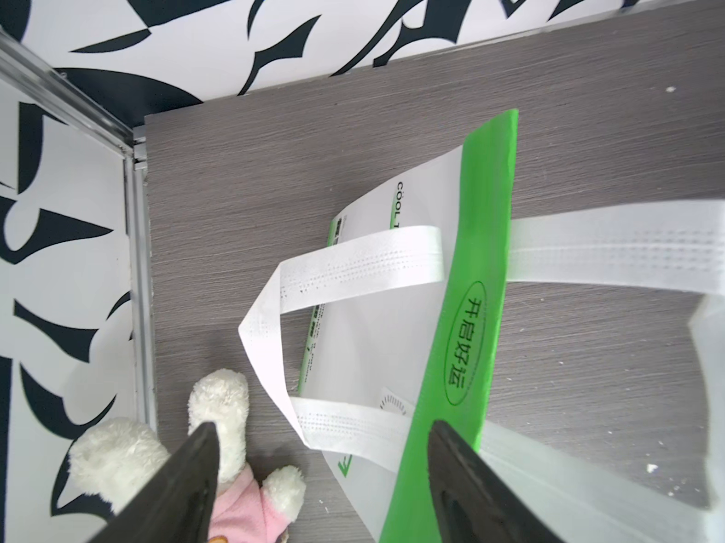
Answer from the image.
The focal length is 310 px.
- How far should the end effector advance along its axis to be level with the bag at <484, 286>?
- About 2 in
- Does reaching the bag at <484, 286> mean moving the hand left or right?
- Right
